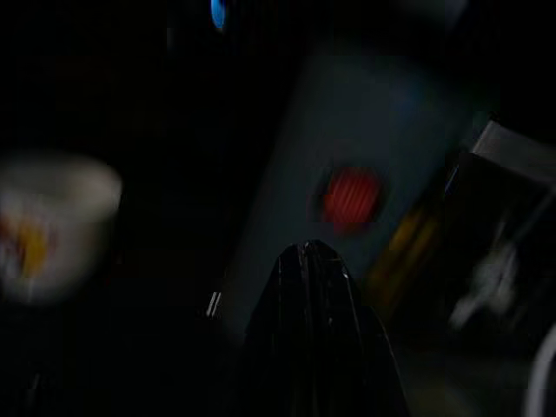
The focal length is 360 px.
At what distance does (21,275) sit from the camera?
0.785 ft

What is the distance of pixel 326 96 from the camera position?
21.2cm

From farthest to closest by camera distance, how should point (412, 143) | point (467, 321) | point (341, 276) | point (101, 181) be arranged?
1. point (467, 321)
2. point (101, 181)
3. point (412, 143)
4. point (341, 276)

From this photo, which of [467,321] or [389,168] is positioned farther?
[467,321]

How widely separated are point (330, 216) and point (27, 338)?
0.696 feet

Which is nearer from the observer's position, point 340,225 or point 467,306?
point 340,225

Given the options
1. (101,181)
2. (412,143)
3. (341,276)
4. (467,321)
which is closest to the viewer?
(341,276)

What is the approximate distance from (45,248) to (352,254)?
20.0 centimetres

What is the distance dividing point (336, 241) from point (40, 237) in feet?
0.621

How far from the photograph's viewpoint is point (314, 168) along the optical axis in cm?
22.4

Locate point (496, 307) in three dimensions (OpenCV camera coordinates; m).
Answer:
(0.291, 0.135, 0.475)

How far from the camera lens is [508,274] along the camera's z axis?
42.6 centimetres

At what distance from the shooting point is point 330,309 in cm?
7.2

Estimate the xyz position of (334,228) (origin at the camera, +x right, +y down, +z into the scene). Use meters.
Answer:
(0.035, 0.014, 0.229)

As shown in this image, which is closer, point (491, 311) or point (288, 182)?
point (288, 182)

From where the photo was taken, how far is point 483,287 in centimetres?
44.7

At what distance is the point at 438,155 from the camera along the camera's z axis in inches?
8.41

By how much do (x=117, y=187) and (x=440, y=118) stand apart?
0.241 metres

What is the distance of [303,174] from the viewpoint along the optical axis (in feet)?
0.752

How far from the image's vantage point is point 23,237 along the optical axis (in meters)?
0.224

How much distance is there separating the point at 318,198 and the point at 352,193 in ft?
0.071

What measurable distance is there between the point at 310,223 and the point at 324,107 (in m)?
0.074

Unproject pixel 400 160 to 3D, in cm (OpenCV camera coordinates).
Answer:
(7.2, -2.8, 21.1)
